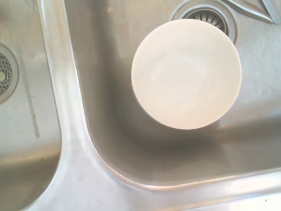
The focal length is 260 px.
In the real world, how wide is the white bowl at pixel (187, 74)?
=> 15.1 cm
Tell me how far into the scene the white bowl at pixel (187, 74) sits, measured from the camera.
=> 38.8 cm
